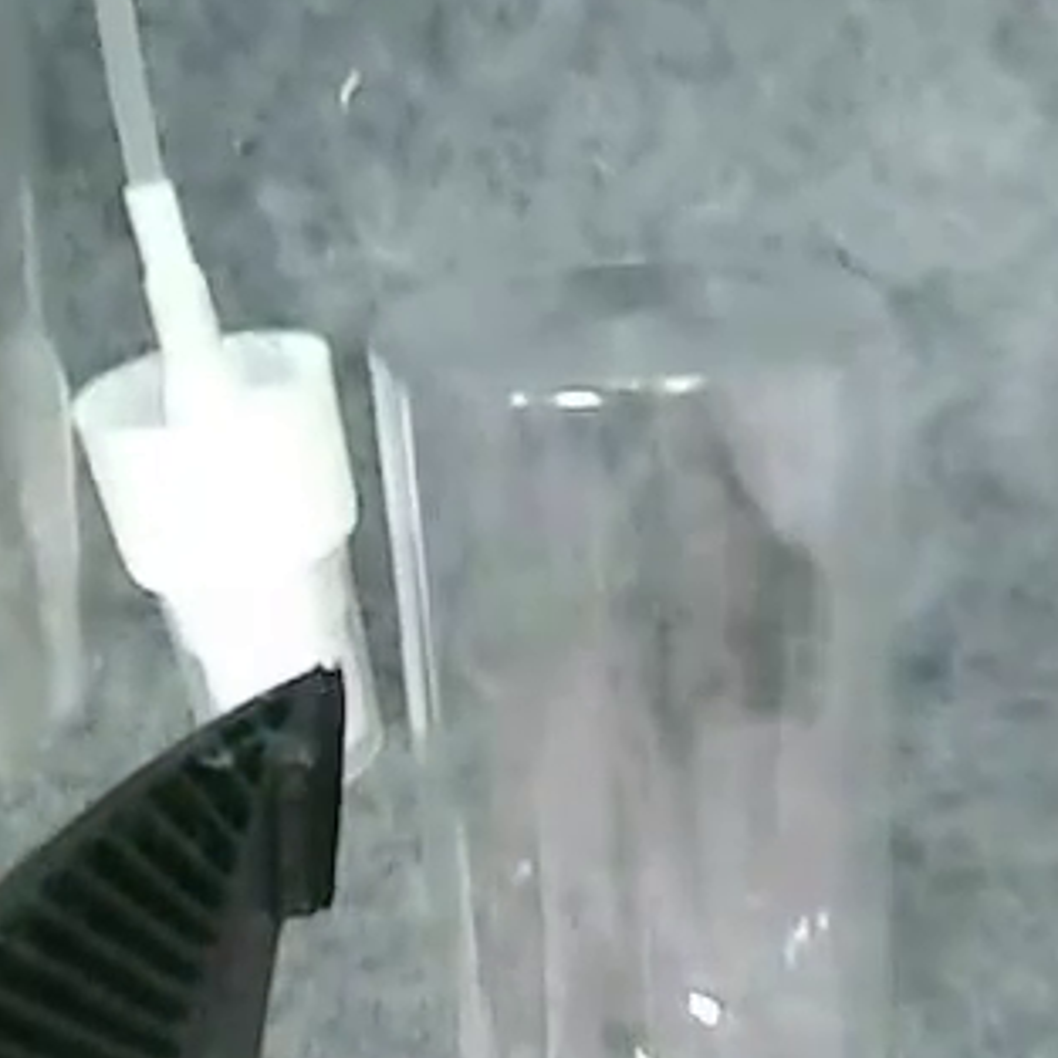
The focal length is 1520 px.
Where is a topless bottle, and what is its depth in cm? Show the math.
Location: (654, 684)
Edge pixels: (419, 806), (886, 754)
Size in pixels = √((886 - 419)² + (806 - 754)²) = 470 px
Real size ≈ 5.1 cm
Depth = focal length · real size / size in pixels = 1520 · 5.1 / 470 = 16.5 cm
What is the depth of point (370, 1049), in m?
0.179
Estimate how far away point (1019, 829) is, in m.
0.168
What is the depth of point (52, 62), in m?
0.140
